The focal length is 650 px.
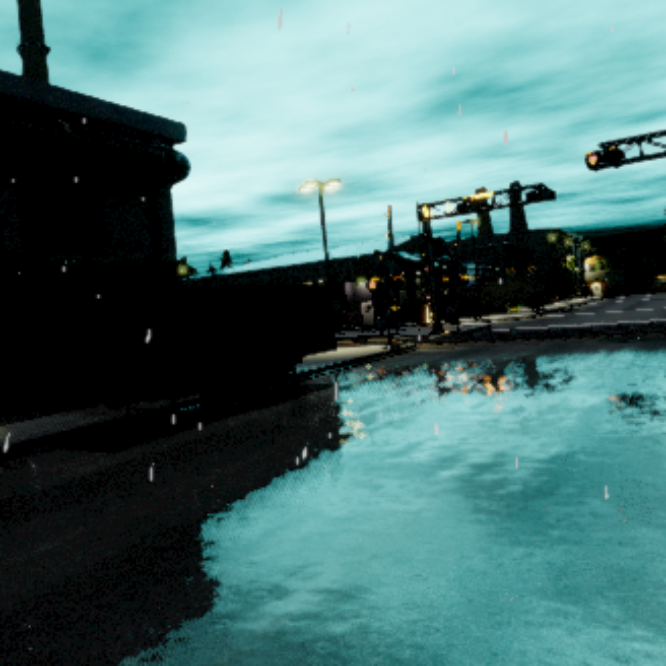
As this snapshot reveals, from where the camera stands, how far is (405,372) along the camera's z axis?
25.8m

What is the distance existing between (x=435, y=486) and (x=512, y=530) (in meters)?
2.05

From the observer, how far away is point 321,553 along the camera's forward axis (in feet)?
24.5

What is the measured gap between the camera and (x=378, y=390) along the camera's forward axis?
69.0 feet

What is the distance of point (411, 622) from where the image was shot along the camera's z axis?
5837mm

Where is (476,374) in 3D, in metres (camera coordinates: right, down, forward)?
(4.59, 1.41, 23.53)

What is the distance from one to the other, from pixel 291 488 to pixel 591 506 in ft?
13.3

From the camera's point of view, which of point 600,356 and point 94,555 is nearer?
point 94,555

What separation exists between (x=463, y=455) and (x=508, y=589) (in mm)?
5385

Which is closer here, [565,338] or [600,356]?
[600,356]

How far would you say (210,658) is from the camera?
523 cm

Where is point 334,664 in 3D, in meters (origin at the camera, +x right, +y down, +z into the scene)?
(-0.05, 2.55, 5.16)

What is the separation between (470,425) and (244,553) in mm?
7969

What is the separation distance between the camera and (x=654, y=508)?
8.66 meters

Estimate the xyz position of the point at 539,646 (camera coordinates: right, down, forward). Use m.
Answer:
(1.50, 2.40, 5.44)

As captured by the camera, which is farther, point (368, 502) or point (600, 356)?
point (600, 356)

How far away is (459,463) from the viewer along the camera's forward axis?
11.2 metres

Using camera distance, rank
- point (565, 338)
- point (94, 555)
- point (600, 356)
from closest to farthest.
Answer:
point (94, 555)
point (600, 356)
point (565, 338)

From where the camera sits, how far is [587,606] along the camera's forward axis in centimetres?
612

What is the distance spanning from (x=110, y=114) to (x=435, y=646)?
853 inches

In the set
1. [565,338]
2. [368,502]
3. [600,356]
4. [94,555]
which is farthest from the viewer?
[565,338]

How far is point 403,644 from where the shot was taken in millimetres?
5464

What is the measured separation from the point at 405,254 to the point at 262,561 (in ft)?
225
